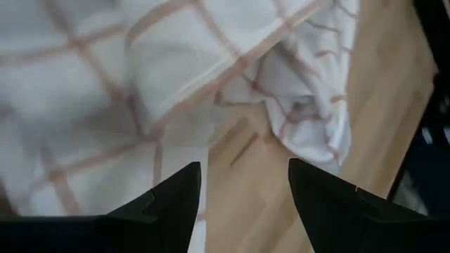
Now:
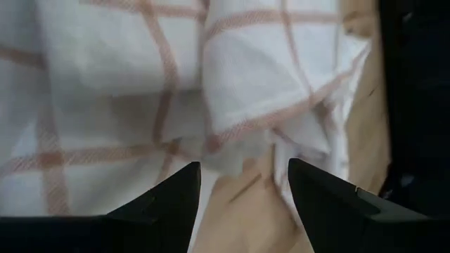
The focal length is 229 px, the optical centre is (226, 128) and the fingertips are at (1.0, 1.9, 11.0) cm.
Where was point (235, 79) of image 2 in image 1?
[155, 75]
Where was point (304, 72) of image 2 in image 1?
[229, 39]
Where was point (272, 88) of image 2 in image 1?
[191, 69]
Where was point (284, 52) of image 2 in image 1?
[200, 32]
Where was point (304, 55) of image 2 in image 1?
[227, 25]
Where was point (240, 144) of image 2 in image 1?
[194, 121]
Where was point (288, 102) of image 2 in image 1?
[213, 74]
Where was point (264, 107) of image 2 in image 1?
[188, 88]
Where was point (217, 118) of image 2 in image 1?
[152, 111]
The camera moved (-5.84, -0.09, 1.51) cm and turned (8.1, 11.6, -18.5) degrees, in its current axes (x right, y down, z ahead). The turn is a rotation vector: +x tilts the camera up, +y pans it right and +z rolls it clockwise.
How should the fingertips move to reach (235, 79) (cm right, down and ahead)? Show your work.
Match in image 1: (155, 75)
Lens distortion: small
Corrected for the turn = (155, 75) rotated by (-8.1, -11.6, 18.5) degrees = (121, 77)
Shift in x = 121 - 235 = -114 px
Pixels from centre = 121 - 226 = -105 px
Depth = (focal length · move right - pixels from centre · move ahead) / shift = (229 · (-5.84) - (-105) · 1.51) / (-114) = (-1337.36 - (-158.55)) / (-114) = -1178.81 / (-114) = 10.3 cm
Right of the camera = (x - centre x) · depth / focal length = (235 - 226) · 10.3 / 229 = 0.4 cm
Down from the camera = (y - centre y) · depth / focal length = (79 - 128) · 10.3 / 229 = -2.2 cm
Offset = (right, down, depth) - fingertips = (0.4, -2.2, 10.3) - (1.0, 1.9, 11.0) = (-0.6, -4.1, -0.7) cm
Would closing now pinch that exact spot? no
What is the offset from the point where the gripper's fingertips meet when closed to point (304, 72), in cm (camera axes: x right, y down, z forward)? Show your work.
Match in image 1: (229, 39)
Lens distortion: small
Corrected for the turn = (229, 39) rotated by (-8.1, -11.6, 18.5) degrees = (206, 72)
Shift in x = 206 - 304 = -98 px
Pixels from centre = 206 - 226 = -20 px
Depth = (focal length · move right - pixels from centre · move ahead) / shift = (229 · (-5.84) - (-20) · 1.51) / (-98) = (-1337.36 - (-30.2)) / (-98) = -1307.16 / (-98) = 13.3 cm
Right of the camera = (x - centre x) · depth / focal length = (304 - 226) · 13.3 / 229 = 4.5 cm
Down from the camera = (y - centre y) · depth / focal length = (72 - 128) · 13.3 / 229 = -3.3 cm
Offset = (right, down, depth) - fingertips = (4.5, -3.3, 13.3) - (1.0, 1.9, 11.0) = (3.5, -5.2, 2.3) cm
Would closing now pinch that exact spot? no
